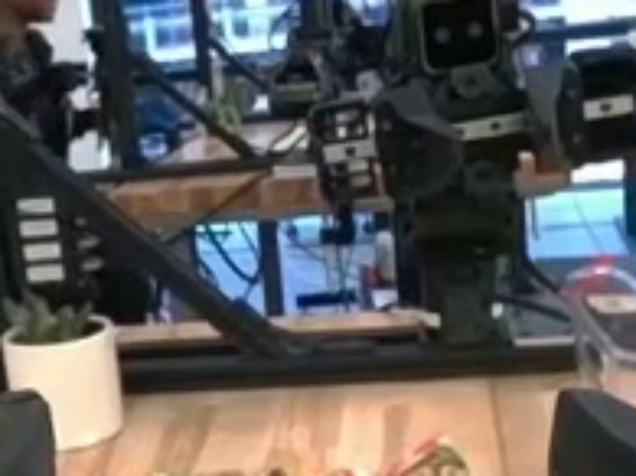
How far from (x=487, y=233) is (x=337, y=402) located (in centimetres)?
15.6

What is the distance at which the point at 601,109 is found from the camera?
590 millimetres

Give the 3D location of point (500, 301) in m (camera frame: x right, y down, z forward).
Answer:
(0.132, 0.047, 0.794)

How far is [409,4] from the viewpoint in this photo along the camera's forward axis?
0.60 meters

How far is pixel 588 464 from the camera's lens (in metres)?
0.10

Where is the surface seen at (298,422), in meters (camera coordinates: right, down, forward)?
(-0.014, 0.123, 0.706)

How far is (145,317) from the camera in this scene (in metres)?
0.88

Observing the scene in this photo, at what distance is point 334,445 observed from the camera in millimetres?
665

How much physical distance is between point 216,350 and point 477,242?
0.711 feet

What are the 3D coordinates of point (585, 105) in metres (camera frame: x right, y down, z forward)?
(0.142, -0.070, 0.586)

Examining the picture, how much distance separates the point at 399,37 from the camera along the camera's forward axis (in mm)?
613

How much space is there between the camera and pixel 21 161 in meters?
0.76

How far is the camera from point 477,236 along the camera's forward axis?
0.75 m

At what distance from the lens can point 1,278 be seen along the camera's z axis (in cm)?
77.3

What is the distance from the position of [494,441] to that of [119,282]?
0.36 m
